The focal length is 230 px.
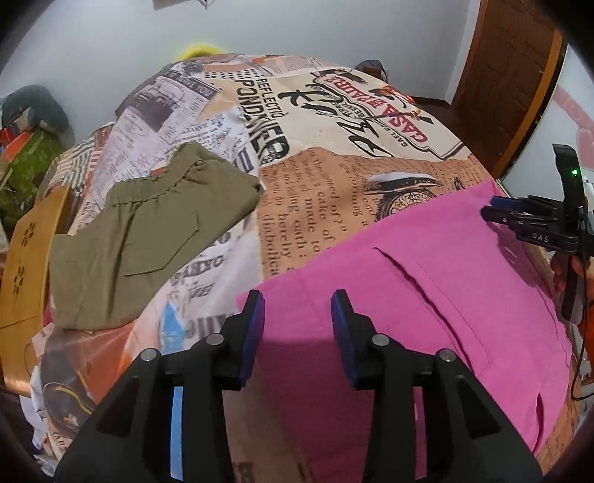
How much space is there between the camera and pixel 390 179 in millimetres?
210

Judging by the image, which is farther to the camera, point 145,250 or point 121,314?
point 145,250

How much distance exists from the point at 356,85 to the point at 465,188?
12.55 inches

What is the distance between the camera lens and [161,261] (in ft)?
0.729

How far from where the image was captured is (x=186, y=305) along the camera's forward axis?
0.150 metres

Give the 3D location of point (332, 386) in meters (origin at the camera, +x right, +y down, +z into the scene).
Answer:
(0.017, 0.072, 0.094)

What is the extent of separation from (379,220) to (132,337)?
0.822ft

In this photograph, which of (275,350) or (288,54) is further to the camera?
(288,54)

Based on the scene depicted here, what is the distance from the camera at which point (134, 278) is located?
0.214 meters

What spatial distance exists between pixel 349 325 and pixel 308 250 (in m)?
0.081

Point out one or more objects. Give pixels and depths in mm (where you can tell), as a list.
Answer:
- bed cover (327, 141): 250 mm
- yellow wooden board (26, 260)

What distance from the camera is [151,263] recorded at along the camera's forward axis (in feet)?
0.729

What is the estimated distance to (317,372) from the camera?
0.099 meters

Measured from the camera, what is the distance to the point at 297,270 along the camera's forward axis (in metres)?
0.141

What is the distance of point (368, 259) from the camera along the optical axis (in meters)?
0.145

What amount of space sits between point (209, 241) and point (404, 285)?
17.8 cm

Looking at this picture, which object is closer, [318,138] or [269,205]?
[269,205]

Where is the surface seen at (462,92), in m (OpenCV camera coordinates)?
(1.496, -1.340, 1.353)
